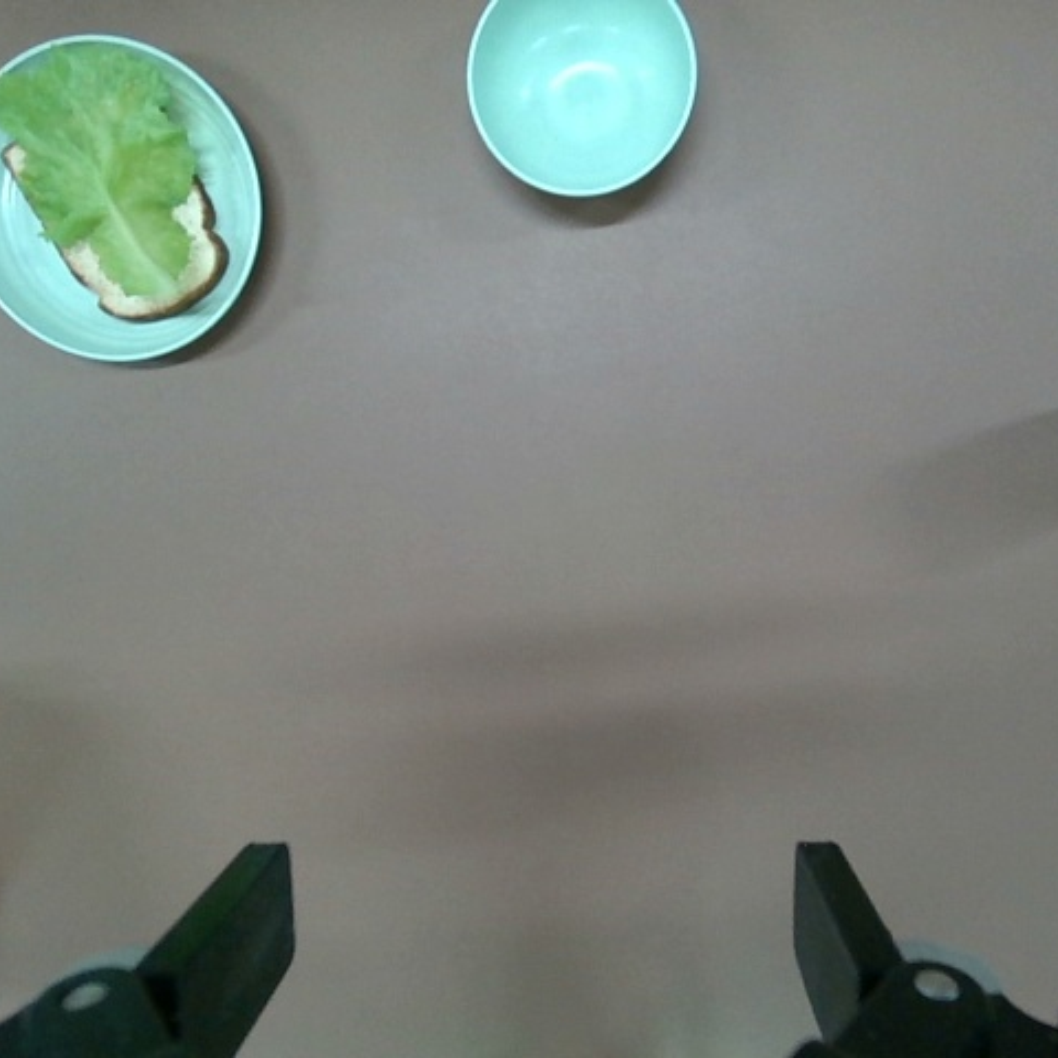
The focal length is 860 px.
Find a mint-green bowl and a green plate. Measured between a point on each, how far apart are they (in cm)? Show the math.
Mint-green bowl: pixel (580, 87), depth ~ 53.8 cm
Green plate: pixel (23, 270), depth ~ 56.5 cm
Difference across the image ~ 38.8 cm
Depth difference = 56.5 - 53.8 = 2.7 cm
Total distance = sqrt(difference across the image**2 + depth difference**2) = sqrt(38.8**2 + 2.7**2) = 38.9 cm
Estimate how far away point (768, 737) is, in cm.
61.2
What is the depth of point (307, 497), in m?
0.595
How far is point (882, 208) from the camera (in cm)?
55.4
